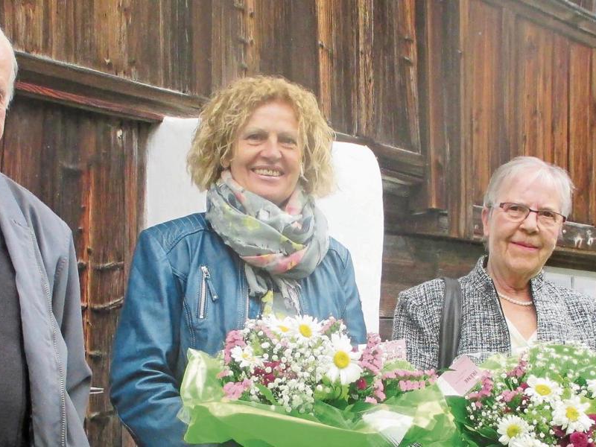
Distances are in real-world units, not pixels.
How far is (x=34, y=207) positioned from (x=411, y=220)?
126 inches

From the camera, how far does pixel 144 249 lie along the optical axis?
8.81ft

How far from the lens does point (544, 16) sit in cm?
641

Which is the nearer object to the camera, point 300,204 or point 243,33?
point 300,204

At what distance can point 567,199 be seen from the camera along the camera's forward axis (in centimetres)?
340

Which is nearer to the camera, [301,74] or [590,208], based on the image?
[301,74]

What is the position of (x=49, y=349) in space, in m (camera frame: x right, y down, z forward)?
(-0.58, 0.29, 2.41)

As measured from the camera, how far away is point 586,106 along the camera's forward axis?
6.88 metres

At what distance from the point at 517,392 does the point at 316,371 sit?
561mm

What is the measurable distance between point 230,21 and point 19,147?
3.88ft

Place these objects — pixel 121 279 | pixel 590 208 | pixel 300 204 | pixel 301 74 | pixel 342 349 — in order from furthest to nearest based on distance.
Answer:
pixel 590 208
pixel 301 74
pixel 121 279
pixel 300 204
pixel 342 349

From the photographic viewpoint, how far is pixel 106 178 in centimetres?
378

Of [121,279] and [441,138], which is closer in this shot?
[121,279]

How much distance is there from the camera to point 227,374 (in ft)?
7.46

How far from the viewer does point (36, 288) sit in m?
2.42

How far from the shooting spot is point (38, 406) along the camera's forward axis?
235cm

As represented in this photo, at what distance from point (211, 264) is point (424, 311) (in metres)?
0.77

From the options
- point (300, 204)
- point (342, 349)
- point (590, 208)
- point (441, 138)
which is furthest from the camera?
point (590, 208)

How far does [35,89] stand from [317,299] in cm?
128

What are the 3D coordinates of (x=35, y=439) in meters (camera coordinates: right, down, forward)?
(-0.59, 0.49, 2.34)

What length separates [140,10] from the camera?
12.8 ft

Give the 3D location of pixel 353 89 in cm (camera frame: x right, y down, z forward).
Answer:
(26, -64, 494)

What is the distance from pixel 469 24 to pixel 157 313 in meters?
3.70
